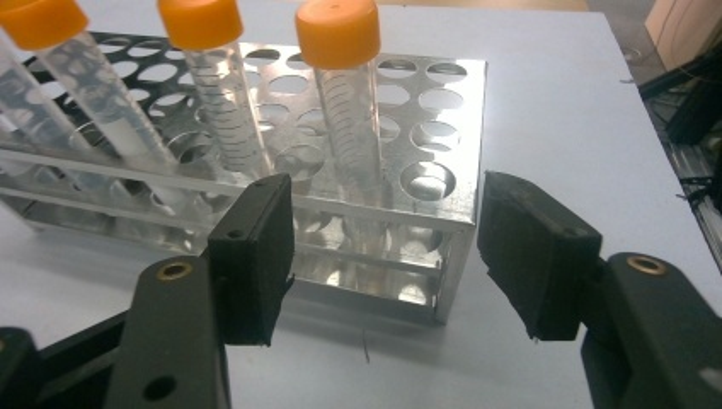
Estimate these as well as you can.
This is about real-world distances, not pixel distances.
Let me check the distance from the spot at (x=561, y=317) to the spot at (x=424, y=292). 8.6 centimeters
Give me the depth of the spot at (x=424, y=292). 16.3 centimeters
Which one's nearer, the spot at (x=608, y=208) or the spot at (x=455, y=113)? the spot at (x=455, y=113)
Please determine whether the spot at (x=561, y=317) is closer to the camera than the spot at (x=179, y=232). yes
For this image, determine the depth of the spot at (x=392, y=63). 18.1 centimeters
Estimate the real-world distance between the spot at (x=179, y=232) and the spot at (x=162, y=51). 9.8 centimeters
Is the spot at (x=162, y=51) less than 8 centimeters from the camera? no
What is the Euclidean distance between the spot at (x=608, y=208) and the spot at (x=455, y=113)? 12.1 centimeters
